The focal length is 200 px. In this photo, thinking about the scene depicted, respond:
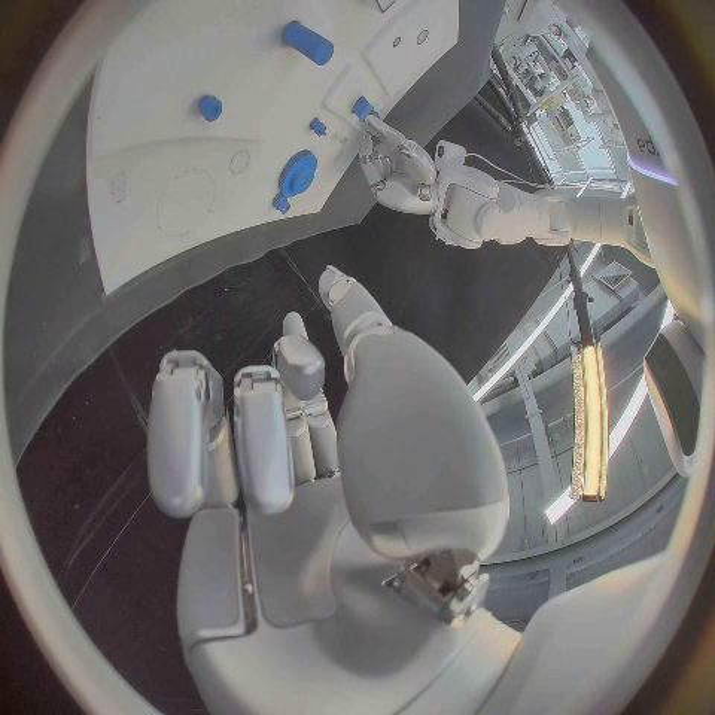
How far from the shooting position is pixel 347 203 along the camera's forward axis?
0.456 metres

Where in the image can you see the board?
(166, 121)

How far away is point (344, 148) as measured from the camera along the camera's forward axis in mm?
265

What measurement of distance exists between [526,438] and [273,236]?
11.370ft

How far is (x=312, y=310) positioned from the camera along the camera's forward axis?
3.288ft

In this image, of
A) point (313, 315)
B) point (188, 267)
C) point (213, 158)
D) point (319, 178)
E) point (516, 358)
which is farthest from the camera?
point (516, 358)

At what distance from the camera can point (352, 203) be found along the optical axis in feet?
1.558

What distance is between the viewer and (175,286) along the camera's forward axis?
0.180 metres

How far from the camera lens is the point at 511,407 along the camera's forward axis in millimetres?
2429

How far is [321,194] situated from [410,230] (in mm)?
502

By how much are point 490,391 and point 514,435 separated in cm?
66.7

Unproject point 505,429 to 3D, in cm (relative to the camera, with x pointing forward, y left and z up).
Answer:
(237.7, -228.5, -86.2)

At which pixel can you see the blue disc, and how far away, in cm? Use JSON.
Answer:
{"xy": [297, 175], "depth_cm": 21.4}

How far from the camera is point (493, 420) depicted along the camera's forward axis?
252.8 cm

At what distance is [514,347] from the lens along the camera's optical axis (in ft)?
7.465

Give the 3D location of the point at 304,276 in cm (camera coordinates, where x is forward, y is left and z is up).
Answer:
(97.8, 23.5, 32.8)

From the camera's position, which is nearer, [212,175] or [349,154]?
[212,175]

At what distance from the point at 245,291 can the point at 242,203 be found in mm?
761

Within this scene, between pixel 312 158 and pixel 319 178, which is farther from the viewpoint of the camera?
pixel 319 178
